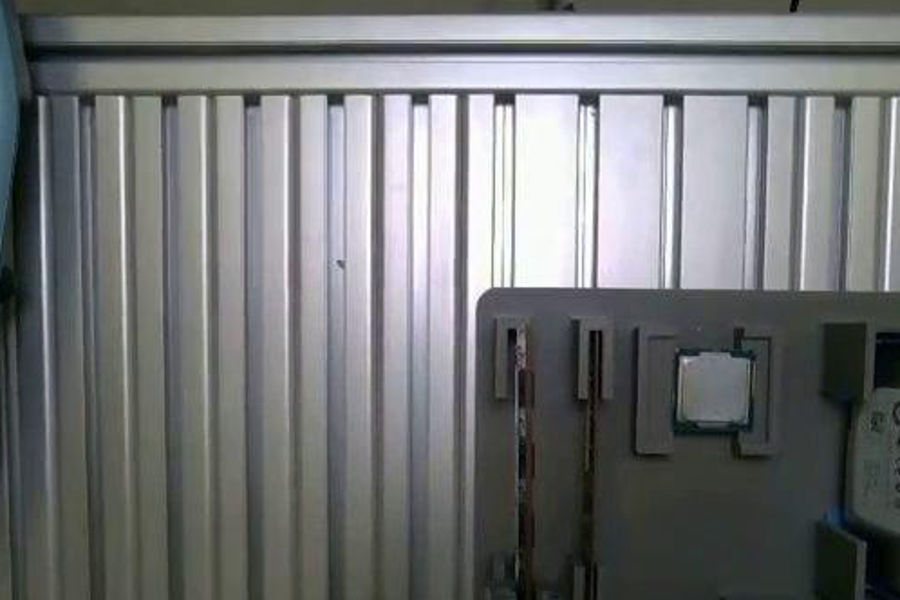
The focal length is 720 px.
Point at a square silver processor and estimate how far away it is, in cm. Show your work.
Position in the image: (714, 378)
Edges: (714, 351), (714, 431)
Apparent span = 431 − 351 = 80 px
True span ≈ 3.6 cm
Depth = focal length × true span / apparent span = 720 × 3.6 / 80 = 32.4 cm
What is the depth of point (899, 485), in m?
0.286
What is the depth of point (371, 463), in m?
0.341
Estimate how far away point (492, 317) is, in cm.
33.0
